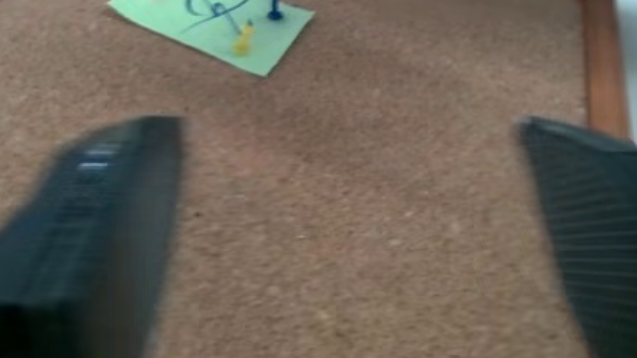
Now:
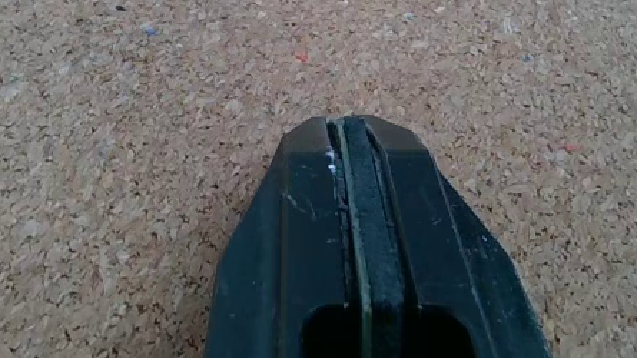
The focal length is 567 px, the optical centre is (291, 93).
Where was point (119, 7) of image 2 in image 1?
[197, 213]
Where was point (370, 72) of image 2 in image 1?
[362, 264]
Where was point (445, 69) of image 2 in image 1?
[412, 261]
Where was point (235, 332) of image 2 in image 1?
on the gripper
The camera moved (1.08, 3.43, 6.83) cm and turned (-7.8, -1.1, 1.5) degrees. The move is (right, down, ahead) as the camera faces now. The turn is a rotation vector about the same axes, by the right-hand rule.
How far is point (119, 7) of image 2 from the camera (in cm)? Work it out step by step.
Match in image 1: (197, 213)
Lens distortion: small
Corrected for the turn = (197, 213) rotated by (7.8, 1.1, -1.5) degrees = (212, 136)
Shift in y = 136 - 7 = 129 px
Pixels from centre = 136 - 93 = 43 px
Depth = (focal length * move down - pixels from centre * move ahead) / shift = (567 * 3.43 - 43 * 6.83) / 129 = (1944.81 - 293.69) / 129 = 1651.12 / 129 = 12.8 cm
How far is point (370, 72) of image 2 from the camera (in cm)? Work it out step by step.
Match in image 1: (362, 264)
Lens distortion: small
Corrected for the turn = (362, 264) rotated by (7.8, 1.1, -1.5) degrees = (374, 181)
Shift in y = 181 - 72 = 109 px
Pixels from centre = 181 - 93 = 88 px
Depth = (focal length * move down - pixels from centre * move ahead) / shift = (567 * 3.43 - 88 * 6.83) / 109 = (1944.81 - 601.04) / 109 = 1343.77 / 109 = 12.3 cm
